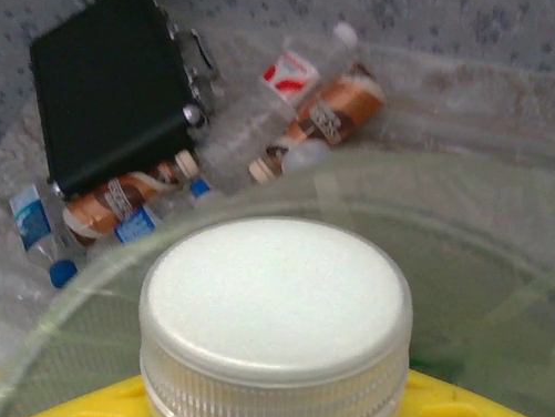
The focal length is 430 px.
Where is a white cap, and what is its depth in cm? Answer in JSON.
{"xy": [276, 321], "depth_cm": 5.9}
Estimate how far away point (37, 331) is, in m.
0.181
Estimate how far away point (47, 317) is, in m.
0.183
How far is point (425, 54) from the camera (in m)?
0.506
